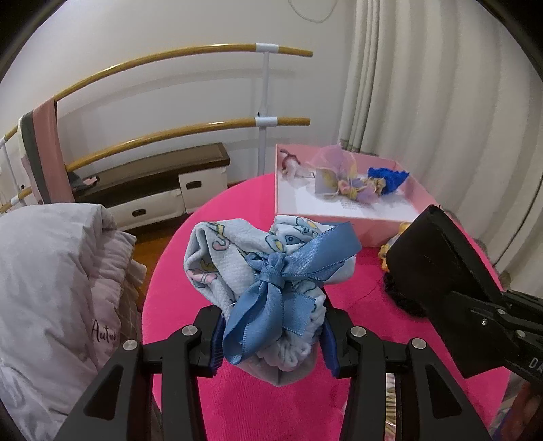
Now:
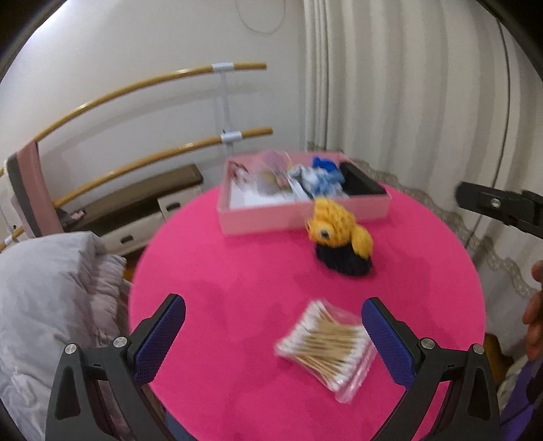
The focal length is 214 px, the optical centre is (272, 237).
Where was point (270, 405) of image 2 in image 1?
out of view
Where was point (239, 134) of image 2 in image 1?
[275, 119]
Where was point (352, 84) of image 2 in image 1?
[399, 86]
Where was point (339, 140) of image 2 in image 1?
[376, 141]
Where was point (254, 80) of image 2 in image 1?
[292, 66]
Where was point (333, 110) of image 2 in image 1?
[374, 109]
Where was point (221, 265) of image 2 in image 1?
hidden
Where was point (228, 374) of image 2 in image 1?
out of view
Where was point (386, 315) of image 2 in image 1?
on the gripper
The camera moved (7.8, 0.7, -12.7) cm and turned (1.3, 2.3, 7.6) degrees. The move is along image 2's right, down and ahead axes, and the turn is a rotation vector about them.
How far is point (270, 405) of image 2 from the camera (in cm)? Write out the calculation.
In image 1: out of view, so can't triangulate
Depth ≈ 19.0 cm
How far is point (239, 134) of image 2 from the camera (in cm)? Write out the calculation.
In image 1: (275, 119)
Lens distortion: too large to triangulate
Depth ≈ 121.4 cm
